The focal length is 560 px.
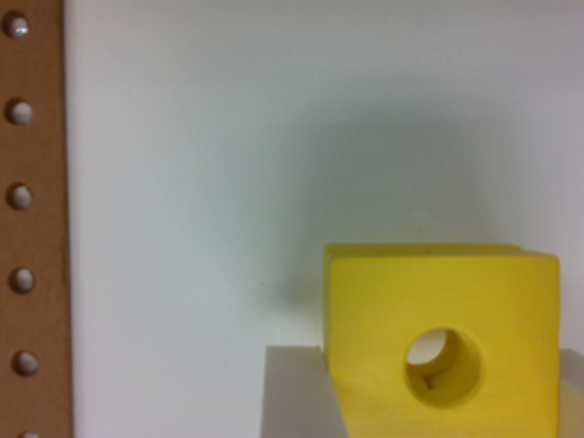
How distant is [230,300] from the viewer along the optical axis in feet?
0.564

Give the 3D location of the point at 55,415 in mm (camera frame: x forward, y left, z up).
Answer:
(173, 73, -60)

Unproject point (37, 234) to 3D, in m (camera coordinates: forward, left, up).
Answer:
(0.169, 0.077, -0.005)

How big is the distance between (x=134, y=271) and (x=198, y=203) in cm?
2.8

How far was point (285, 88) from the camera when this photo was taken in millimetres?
168

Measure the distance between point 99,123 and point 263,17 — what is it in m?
0.058

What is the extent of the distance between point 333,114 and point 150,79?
0.056 metres

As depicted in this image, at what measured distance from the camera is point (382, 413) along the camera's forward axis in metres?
0.124

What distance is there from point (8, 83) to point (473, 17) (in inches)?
5.46

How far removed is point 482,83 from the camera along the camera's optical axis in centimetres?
16.8

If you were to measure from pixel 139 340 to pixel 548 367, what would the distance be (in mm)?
114

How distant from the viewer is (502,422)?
0.410 feet

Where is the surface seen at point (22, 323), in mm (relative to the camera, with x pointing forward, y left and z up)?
(171, 82, -32)

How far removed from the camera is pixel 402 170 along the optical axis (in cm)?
16.9

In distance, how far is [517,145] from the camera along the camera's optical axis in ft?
0.553

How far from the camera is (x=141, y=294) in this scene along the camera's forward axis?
0.172 metres

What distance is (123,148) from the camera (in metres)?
0.170
